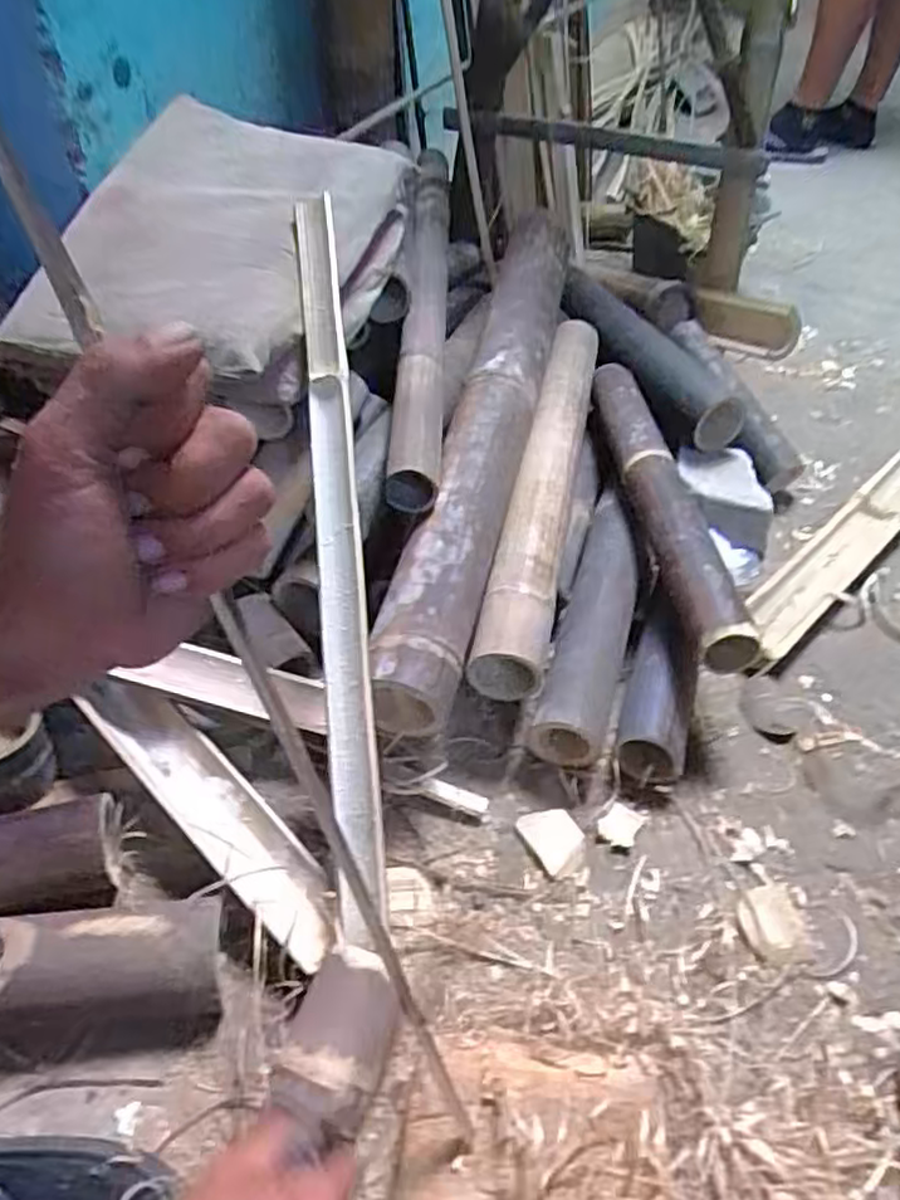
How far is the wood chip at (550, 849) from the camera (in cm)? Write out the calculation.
Edge pixels: (531, 812), (576, 873)
Real size ≈ 6.5 cm
Apparent size = √((576 - 531)² + (873 - 812)²) = 76 px
Focal length ≈ 800 px
Distance from the camera = focal length × real size / apparent size = 800 × 6.5 / 76 = 68.4 cm
